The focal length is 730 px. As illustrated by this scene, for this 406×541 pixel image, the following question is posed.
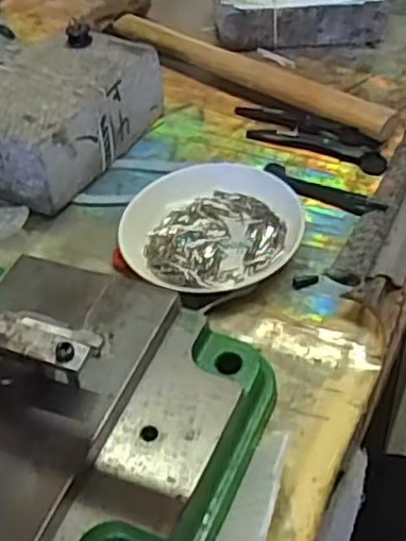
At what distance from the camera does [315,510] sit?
1.134ft

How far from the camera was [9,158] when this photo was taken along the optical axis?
48.9 centimetres

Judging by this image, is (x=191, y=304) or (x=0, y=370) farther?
(x=191, y=304)

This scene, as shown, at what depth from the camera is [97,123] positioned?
0.52m

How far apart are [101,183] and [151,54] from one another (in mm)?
105

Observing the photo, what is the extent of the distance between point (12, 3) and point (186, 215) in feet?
1.24

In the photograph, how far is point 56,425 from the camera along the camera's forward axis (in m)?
0.34

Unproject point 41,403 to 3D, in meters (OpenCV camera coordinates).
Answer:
(-0.075, 0.062, 0.346)

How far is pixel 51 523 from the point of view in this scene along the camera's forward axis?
0.31 metres

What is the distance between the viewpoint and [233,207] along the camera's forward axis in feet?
1.64

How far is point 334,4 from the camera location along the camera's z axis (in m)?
0.61

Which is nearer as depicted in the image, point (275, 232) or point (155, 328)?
point (155, 328)

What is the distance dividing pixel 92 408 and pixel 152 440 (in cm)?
3.1

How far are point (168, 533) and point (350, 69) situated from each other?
0.43 metres

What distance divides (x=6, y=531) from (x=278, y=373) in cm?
16.9

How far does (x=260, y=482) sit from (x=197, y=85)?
371 mm

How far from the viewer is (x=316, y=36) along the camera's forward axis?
634mm

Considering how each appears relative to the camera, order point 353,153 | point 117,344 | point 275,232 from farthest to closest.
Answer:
point 353,153, point 275,232, point 117,344

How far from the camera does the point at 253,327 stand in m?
0.43

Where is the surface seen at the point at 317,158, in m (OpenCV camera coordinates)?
(0.084, -0.082, 0.528)

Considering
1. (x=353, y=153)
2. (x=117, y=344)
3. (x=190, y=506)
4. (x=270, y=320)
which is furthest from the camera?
(x=353, y=153)

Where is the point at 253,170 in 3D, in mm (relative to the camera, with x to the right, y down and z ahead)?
(35, -70, 502)

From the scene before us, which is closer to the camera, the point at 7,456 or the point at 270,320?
the point at 7,456
